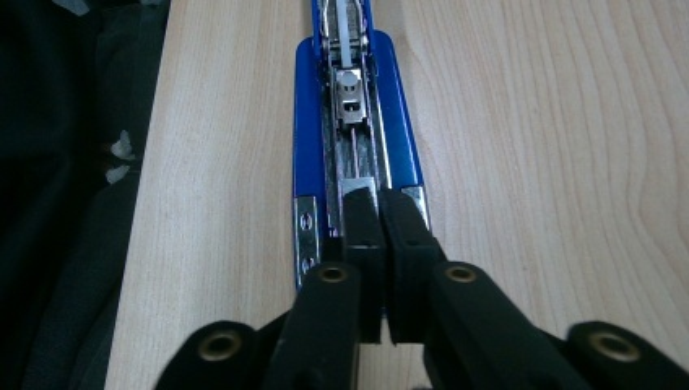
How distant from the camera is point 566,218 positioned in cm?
15.2

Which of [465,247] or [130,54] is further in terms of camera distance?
[130,54]

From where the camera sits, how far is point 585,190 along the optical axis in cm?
15.5

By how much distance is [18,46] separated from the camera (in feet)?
0.739

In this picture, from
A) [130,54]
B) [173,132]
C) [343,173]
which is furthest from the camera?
[130,54]

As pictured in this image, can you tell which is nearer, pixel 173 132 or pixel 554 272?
pixel 554 272

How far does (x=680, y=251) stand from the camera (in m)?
0.145

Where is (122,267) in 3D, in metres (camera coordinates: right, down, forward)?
(-0.143, 0.047, 0.227)

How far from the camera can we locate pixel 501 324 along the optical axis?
56 millimetres

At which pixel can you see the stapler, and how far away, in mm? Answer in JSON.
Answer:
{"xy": [358, 122], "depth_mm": 136}

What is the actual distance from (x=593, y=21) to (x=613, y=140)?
6.8 cm

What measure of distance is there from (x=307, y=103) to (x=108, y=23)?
0.258 m

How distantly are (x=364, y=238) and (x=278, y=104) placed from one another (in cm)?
11.8

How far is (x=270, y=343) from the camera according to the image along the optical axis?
0.195 feet

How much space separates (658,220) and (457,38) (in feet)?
0.406

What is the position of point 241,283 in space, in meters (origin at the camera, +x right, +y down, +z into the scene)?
(-0.044, 0.038, 0.151)

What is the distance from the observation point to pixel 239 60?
186mm

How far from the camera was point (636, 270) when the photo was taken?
144mm
